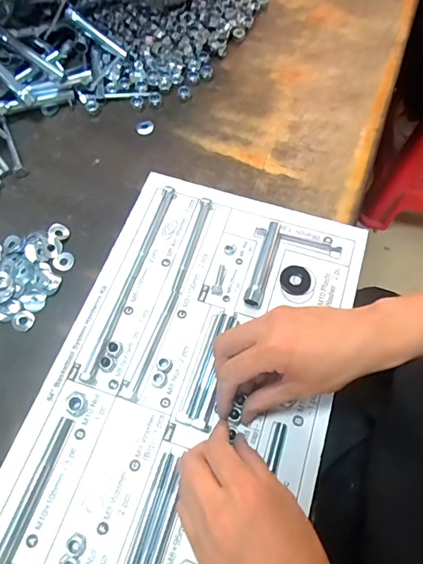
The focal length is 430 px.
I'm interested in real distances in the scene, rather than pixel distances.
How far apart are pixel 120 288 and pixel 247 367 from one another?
15.4 centimetres

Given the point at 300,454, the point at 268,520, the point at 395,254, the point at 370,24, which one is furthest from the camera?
the point at 395,254

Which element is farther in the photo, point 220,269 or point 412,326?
point 220,269

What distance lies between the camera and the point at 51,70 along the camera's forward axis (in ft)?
1.603

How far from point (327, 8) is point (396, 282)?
86.5 cm

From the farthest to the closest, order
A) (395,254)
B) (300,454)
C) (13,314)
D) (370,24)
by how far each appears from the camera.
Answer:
1. (395,254)
2. (370,24)
3. (13,314)
4. (300,454)

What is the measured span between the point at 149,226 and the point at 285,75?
280 mm

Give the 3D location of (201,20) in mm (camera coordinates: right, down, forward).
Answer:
(-12, -337, 552)

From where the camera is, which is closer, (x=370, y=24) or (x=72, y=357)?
(x=72, y=357)

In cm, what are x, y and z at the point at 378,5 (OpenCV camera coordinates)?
(23.0, -38.1, 59.2)

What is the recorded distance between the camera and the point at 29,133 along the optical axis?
494mm

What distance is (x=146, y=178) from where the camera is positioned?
0.467 meters

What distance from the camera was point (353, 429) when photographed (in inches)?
15.54

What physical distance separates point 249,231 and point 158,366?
163 mm

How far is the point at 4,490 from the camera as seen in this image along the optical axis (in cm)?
33.8

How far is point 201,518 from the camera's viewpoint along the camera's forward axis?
0.274 meters

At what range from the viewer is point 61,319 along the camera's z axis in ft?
1.317

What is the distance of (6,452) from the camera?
35.1cm

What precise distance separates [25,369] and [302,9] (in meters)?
0.591

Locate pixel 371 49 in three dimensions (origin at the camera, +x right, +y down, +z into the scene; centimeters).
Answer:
(21.2, -30.8, 56.7)

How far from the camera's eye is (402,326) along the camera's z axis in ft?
1.038

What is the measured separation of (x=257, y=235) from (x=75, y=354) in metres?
0.208

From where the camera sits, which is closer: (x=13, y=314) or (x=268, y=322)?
(x=268, y=322)
